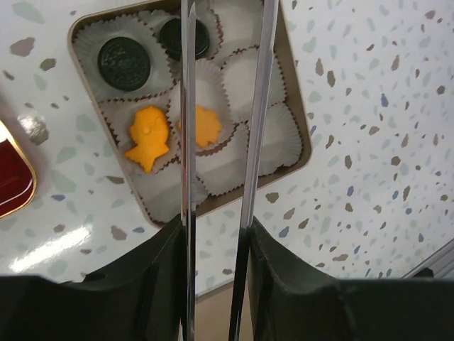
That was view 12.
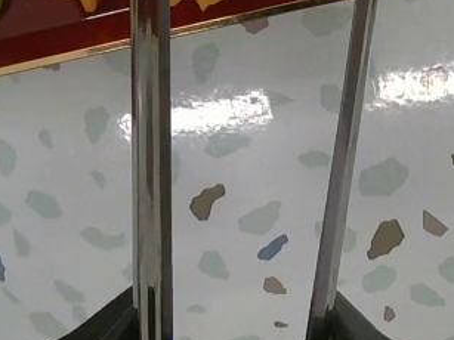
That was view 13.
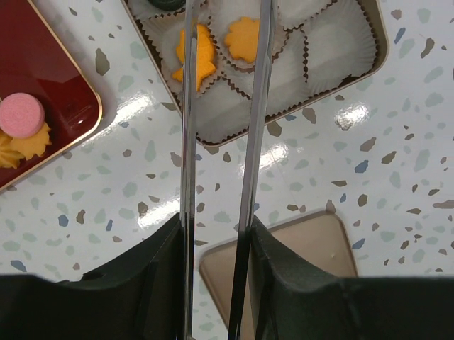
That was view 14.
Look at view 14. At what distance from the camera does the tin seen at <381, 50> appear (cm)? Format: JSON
{"value_cm": 23.7}
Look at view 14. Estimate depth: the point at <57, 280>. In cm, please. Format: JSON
{"value_cm": 34.8}
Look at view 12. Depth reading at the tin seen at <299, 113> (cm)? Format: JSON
{"value_cm": 29.4}
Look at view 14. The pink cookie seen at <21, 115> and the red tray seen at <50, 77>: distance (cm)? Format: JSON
{"value_cm": 4.6}
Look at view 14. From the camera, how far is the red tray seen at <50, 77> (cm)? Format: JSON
{"value_cm": 27.5}
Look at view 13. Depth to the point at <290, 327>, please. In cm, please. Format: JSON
{"value_cm": 25.7}
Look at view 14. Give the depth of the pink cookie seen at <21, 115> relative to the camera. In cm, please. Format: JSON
{"value_cm": 26.8}
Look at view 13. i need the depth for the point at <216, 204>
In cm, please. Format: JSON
{"value_cm": 23.4}
